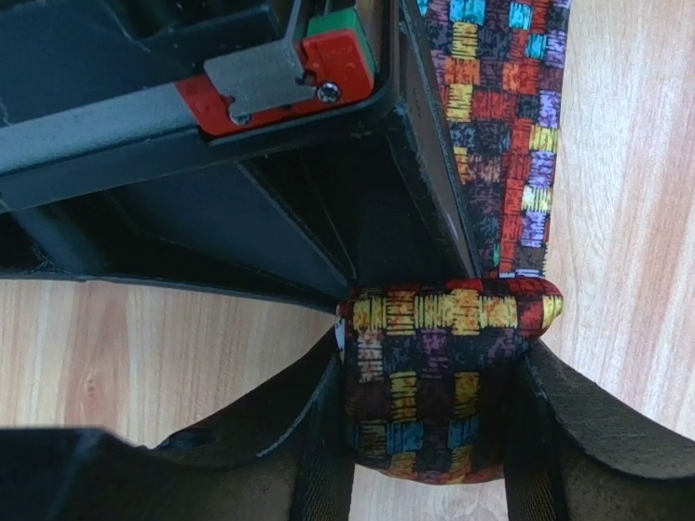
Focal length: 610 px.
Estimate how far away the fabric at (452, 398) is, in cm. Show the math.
Real size ≈ 3.9 cm
Opposite edges: (450, 282), (454, 482)
Size in pixels = √((454 - 450)² + (482 - 282)²) = 200 px
Distance from the camera = focal length · real size / size in pixels = 610 · 3.9 / 200 = 11.9 cm
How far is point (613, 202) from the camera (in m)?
0.153
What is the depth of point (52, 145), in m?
0.068
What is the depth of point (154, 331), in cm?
15.6
